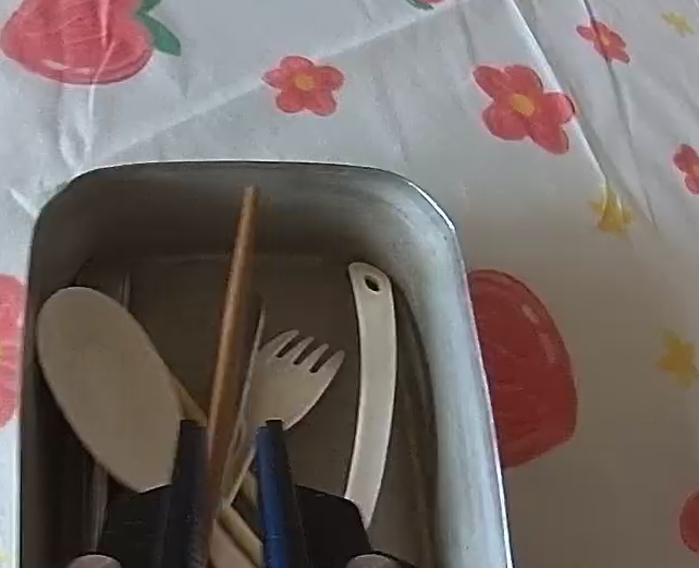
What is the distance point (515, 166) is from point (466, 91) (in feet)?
0.147

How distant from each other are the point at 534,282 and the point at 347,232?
0.289ft

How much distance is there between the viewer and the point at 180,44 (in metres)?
0.278

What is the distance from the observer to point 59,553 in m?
0.161

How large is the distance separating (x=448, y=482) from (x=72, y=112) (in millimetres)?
199

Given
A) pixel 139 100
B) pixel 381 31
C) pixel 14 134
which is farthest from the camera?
pixel 381 31

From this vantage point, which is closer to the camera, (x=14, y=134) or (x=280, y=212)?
(x=280, y=212)

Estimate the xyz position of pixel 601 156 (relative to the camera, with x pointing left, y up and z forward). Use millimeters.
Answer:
(-126, 61, 310)

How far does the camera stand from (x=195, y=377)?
0.694ft

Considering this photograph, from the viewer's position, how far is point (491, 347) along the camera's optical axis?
0.247 meters

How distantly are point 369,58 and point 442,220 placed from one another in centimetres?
13.3

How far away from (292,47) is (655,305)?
0.200 m

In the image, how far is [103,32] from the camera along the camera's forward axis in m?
0.272

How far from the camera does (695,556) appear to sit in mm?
230

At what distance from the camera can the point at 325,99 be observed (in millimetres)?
281

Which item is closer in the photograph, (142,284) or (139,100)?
(142,284)

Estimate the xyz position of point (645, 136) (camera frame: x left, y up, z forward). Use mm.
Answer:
(-160, 76, 327)

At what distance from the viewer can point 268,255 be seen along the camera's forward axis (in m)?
0.234

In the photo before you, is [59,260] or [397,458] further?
[397,458]

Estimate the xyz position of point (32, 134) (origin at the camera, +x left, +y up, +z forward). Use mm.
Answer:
(124, 60, 239)

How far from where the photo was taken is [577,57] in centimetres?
34.3

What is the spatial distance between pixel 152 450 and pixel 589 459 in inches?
6.30

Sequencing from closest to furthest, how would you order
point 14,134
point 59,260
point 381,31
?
point 59,260, point 14,134, point 381,31
